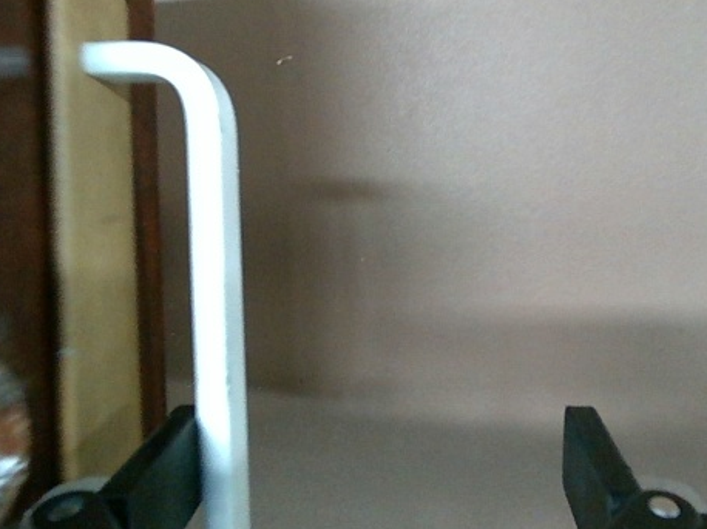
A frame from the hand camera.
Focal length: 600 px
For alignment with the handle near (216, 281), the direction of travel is left.
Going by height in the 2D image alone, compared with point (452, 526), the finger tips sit higher.
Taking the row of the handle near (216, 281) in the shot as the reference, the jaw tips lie below it.
